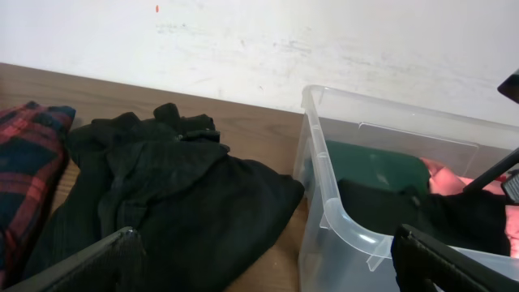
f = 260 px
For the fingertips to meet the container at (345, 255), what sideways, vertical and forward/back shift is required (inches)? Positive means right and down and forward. (+2.3, +2.8, +2.2)
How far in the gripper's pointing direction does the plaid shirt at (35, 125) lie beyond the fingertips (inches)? 9.0
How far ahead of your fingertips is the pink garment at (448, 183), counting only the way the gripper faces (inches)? 8.1
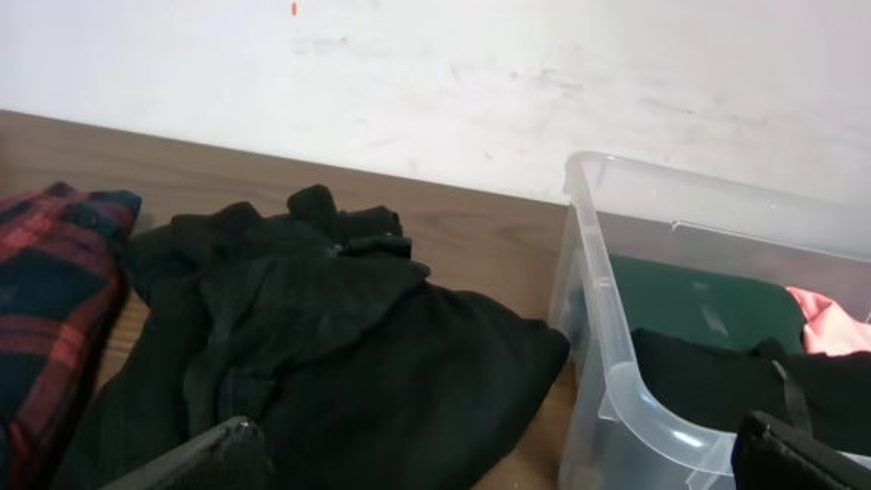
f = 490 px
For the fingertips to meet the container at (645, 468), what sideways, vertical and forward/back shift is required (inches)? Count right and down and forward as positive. (+2.3, +2.8, +2.2)
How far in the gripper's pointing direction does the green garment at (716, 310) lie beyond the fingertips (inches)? 8.6
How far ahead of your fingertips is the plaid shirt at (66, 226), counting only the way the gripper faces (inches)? 9.0
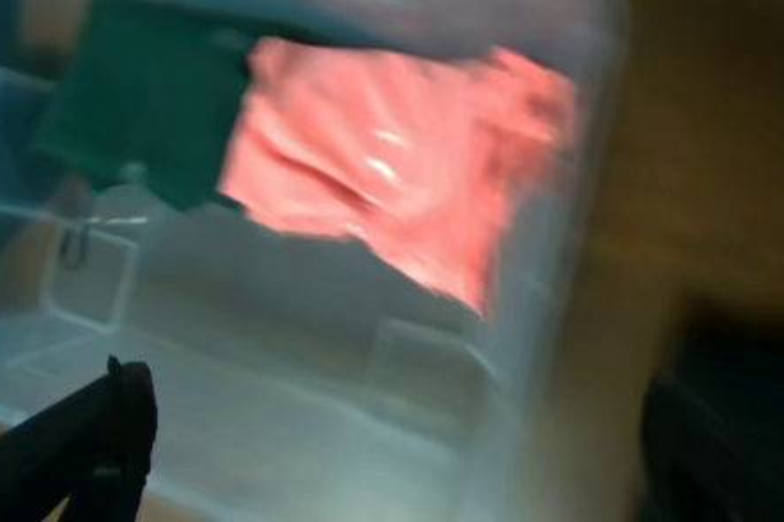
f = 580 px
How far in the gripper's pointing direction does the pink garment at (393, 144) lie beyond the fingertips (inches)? 9.6
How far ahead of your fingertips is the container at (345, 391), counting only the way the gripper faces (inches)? 8.7
